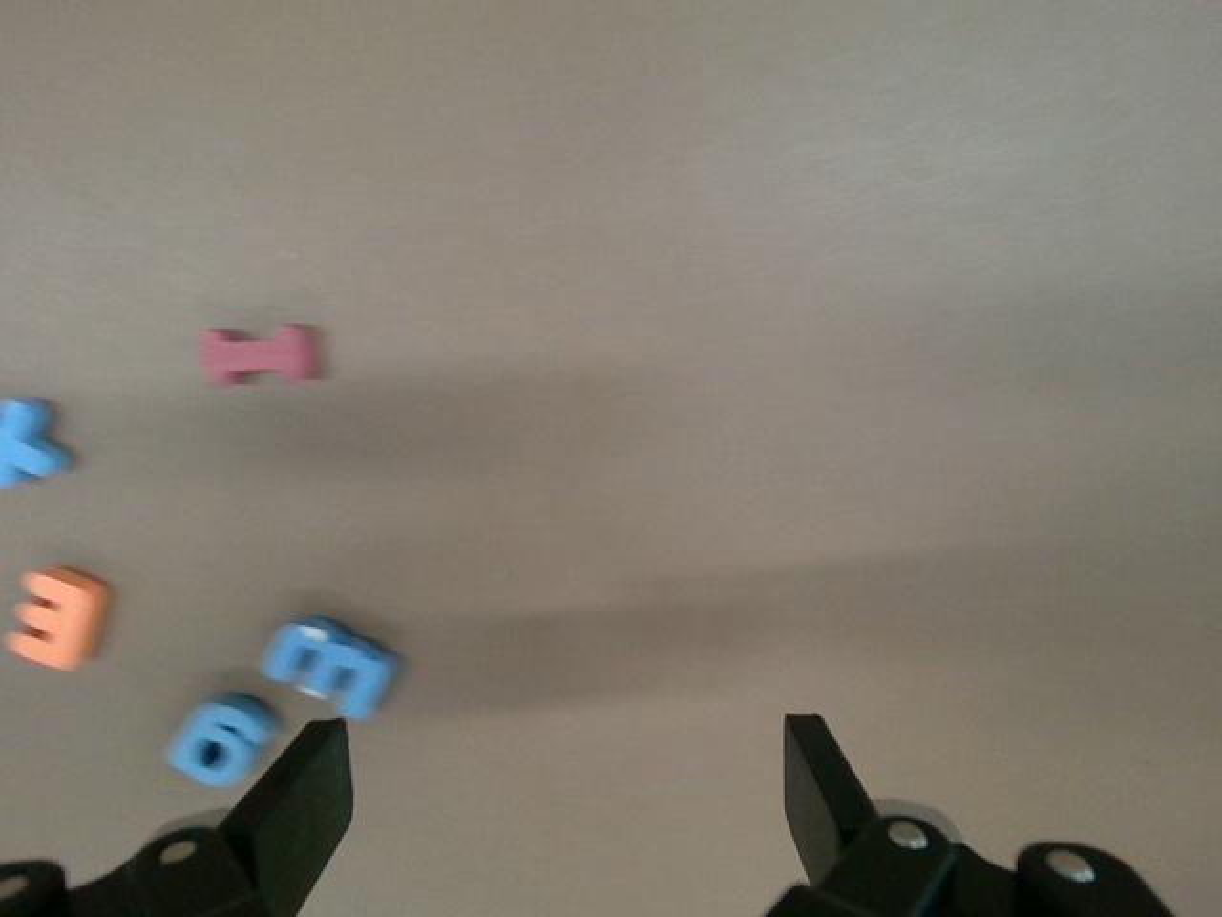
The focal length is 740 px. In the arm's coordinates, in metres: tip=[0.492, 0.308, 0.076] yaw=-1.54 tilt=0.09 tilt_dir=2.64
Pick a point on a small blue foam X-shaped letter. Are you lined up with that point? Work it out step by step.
Small blue foam X-shaped letter: at (27, 453)
Where the gripper would land: (591, 595)
Gap right in the image: about -0.176 m
Gap up in the image: about 0.050 m
Image right, in the arm's axes = (cos(yaw), sin(yaw)) = (cos(-1.54), sin(-1.54)) = (0.031, -1.000)
Image up, in the arm's axes = (-sin(yaw), cos(yaw)) = (1.000, 0.031)
Move = gap right * image right + gap up * image up = -0.176 * (0.031, -1.000) + 0.050 * (1.000, 0.031) = (0.045, 0.178) m
Goal = tip + move = (0.492, 0.308) + (0.045, 0.178) = (0.537, 0.486) m
Length of the move = sqrt(0.045^2 + 0.178^2) = 0.184 m
Lined up (within 0.02 m)? 0.184 >= 0.02, so no
